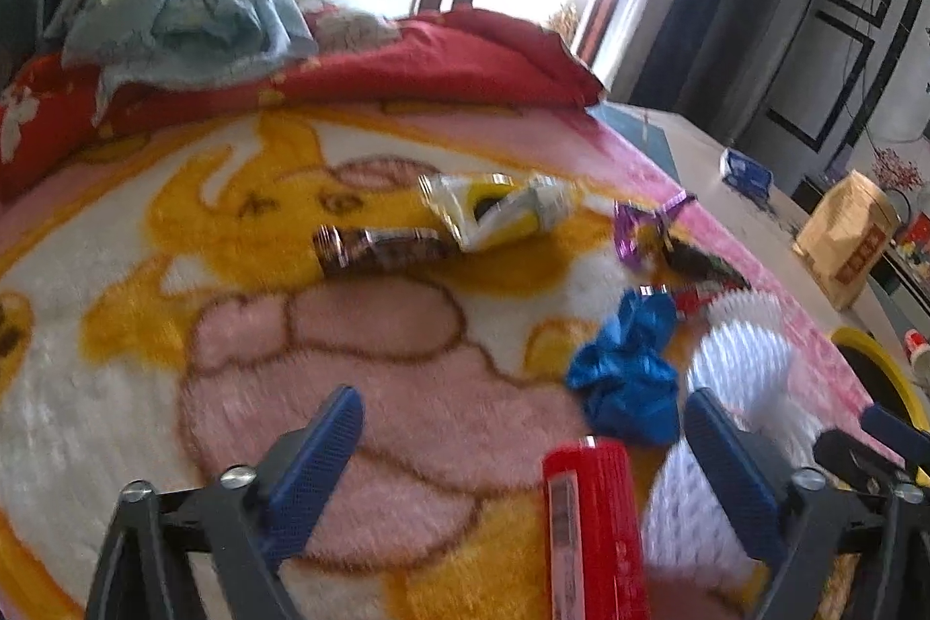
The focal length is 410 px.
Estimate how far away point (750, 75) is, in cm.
179.0
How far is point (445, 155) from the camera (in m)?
0.322
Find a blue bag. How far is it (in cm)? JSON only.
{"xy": [629, 370], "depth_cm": 17.8}
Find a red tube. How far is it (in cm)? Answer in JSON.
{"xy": [595, 565], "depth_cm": 10.9}
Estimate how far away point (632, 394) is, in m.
0.171
